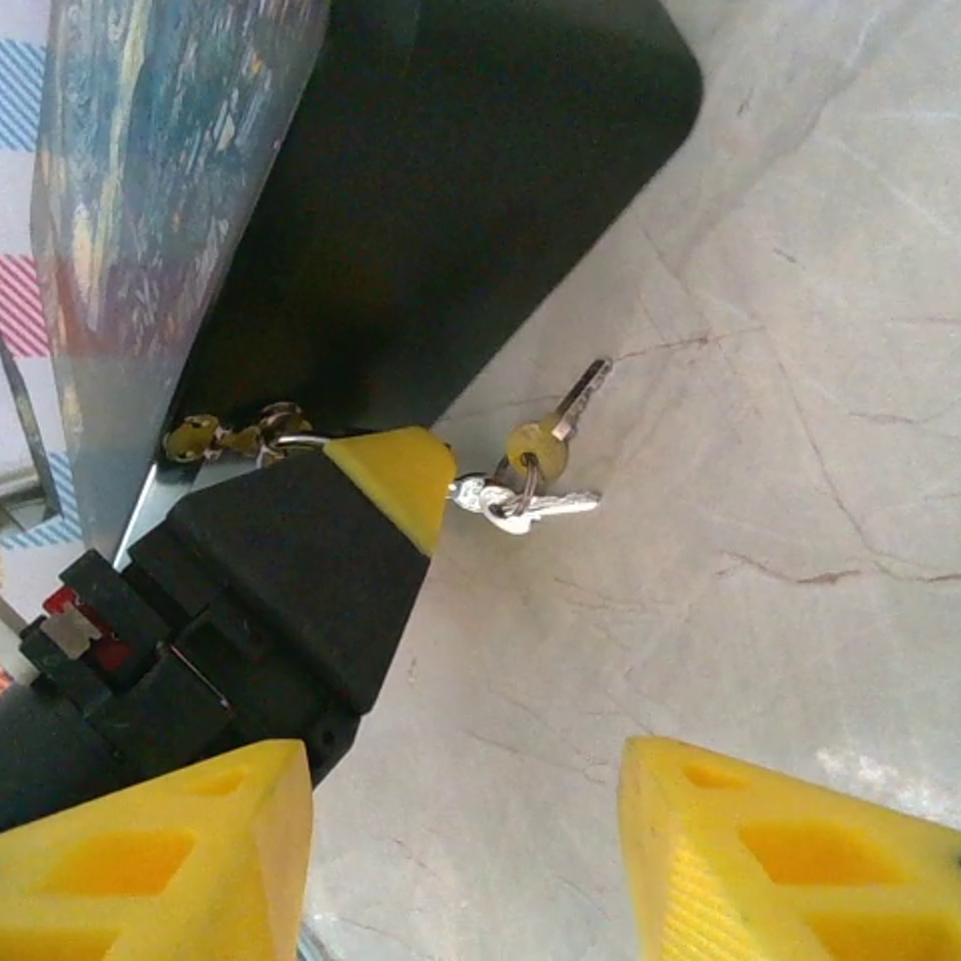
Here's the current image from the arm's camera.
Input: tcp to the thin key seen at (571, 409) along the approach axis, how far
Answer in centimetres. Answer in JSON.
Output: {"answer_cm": 11.8}
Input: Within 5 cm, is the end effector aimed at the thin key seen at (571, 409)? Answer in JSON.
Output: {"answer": true}
